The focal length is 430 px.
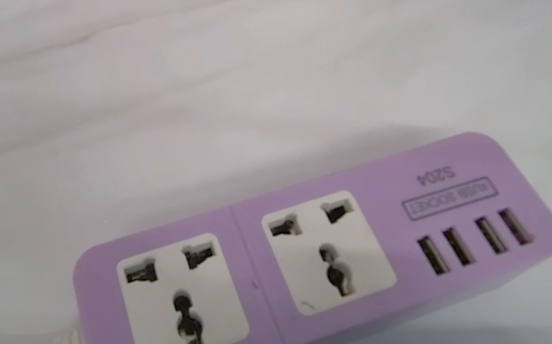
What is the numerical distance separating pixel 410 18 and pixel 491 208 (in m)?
0.122

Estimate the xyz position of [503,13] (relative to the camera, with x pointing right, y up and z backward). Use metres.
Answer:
(0.109, 0.072, -0.253)

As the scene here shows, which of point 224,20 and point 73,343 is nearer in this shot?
point 73,343

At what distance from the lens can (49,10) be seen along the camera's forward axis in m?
0.200

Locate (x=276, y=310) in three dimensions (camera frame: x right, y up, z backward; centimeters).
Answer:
(-0.1, -3.5, -11.6)

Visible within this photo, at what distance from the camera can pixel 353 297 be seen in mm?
123

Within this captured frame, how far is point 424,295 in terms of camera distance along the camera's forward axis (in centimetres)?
12.8

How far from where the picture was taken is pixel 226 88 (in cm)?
19.4

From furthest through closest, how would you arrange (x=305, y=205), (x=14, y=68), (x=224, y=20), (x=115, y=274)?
(x=224, y=20)
(x=14, y=68)
(x=305, y=205)
(x=115, y=274)

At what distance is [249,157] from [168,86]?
4.9 cm

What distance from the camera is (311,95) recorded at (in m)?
0.200

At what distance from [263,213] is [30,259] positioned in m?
0.085

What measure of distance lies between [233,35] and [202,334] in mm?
143

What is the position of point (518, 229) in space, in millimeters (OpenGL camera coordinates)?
(71, -17, -146)

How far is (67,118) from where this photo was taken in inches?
6.68

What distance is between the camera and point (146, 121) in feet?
0.579

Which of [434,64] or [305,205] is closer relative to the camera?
[305,205]

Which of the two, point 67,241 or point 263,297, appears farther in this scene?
point 67,241

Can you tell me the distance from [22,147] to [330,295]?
0.130 metres

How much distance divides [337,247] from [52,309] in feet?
0.312

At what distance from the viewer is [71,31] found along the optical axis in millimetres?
195

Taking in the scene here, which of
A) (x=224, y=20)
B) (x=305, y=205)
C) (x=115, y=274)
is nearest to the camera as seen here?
(x=115, y=274)

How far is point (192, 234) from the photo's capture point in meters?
0.122
